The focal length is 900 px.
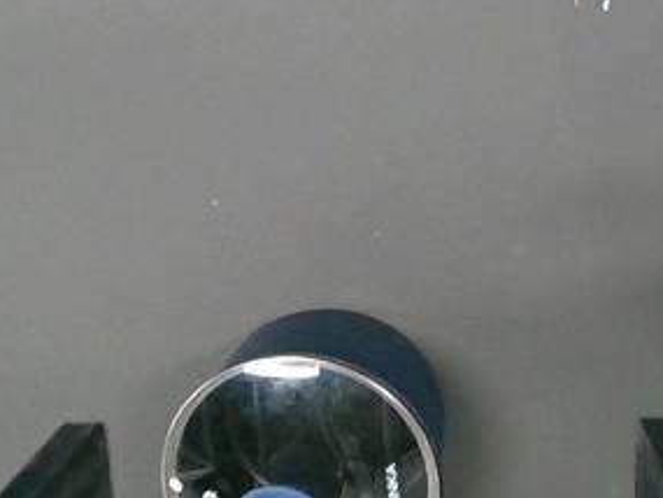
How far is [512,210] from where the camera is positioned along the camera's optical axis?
22.64 inches

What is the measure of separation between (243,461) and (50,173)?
23.4cm

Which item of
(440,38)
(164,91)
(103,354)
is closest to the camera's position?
(440,38)

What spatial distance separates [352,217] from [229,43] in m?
0.14

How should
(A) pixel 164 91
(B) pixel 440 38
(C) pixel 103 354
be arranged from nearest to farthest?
(B) pixel 440 38 → (A) pixel 164 91 → (C) pixel 103 354

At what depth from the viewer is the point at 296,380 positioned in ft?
1.80

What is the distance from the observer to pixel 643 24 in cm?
52.2

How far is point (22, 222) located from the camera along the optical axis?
649 mm

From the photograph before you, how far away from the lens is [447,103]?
56.2 centimetres

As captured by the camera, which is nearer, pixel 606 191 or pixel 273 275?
pixel 606 191

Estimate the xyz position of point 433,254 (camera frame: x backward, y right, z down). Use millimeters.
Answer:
(-596, 68, 3)

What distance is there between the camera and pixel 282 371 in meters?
0.55

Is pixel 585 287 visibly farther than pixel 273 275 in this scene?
No

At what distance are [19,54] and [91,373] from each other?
22.8cm

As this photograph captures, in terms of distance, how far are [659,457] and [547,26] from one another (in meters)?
0.44

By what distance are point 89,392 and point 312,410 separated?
205 mm

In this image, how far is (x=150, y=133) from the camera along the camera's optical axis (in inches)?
24.00

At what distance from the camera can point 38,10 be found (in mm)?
599

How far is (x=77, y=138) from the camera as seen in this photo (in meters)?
0.62

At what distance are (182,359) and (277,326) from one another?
0.261 ft

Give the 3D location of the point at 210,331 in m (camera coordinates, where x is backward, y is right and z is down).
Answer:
(-0.646, -0.082, 0.055)

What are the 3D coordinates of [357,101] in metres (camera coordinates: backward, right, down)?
(-0.574, 0.017, -0.095)

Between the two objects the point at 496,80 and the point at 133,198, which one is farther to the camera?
the point at 133,198
